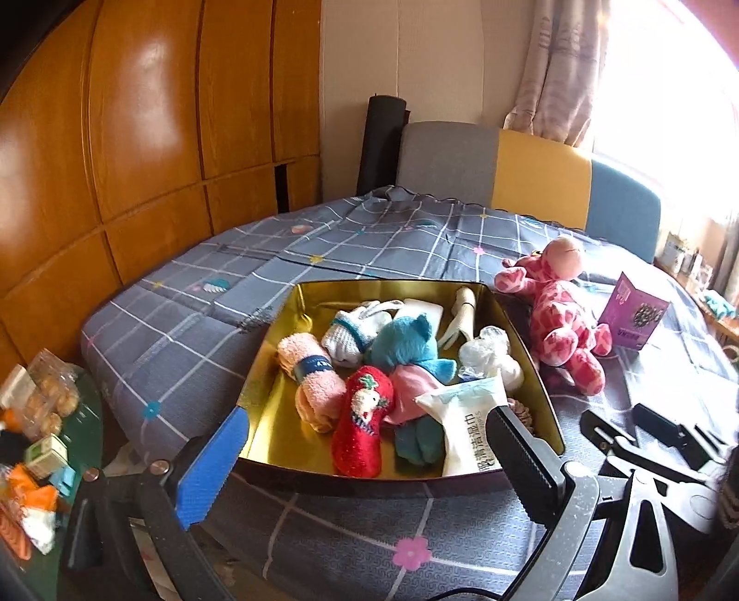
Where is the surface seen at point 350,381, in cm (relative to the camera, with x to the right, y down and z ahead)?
(-1.4, 4.9, 23.6)

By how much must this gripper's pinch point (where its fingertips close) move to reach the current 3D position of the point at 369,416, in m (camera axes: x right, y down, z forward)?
(0.002, 0.043, 0.096)

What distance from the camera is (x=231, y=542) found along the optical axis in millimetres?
162

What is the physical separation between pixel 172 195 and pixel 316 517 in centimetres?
90.1

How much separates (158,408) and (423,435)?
0.978 feet

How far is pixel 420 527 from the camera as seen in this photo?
0.177m

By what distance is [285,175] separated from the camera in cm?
108.7

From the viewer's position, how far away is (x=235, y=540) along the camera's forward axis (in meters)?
0.164

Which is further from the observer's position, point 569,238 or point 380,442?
point 569,238

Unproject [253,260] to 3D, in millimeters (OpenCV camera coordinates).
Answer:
(-249, -135, 576)

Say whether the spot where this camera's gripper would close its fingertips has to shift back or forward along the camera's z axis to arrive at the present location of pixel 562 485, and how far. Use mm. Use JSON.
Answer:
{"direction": "back", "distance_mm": 75}

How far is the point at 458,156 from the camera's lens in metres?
0.881

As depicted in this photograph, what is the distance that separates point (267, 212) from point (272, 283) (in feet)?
2.469

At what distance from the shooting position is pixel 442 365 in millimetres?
264

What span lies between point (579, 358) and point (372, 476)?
26.8 cm

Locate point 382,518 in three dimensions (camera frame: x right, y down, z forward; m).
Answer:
(0.012, 0.155, 0.185)

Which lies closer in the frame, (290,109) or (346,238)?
(346,238)

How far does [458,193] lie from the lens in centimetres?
93.1

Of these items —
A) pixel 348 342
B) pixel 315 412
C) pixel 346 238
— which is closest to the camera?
pixel 315 412

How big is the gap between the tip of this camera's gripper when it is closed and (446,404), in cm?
10.6

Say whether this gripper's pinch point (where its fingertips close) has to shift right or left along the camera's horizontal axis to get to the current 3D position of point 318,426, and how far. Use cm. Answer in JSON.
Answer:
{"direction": "left", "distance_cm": 4.5}

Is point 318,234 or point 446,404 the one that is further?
point 318,234

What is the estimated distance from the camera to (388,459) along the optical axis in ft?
0.759

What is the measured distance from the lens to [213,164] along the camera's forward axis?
74.8 cm

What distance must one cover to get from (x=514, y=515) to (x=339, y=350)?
0.795 ft

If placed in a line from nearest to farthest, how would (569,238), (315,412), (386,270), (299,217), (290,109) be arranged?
(315,412), (569,238), (386,270), (299,217), (290,109)

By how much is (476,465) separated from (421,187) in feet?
3.341
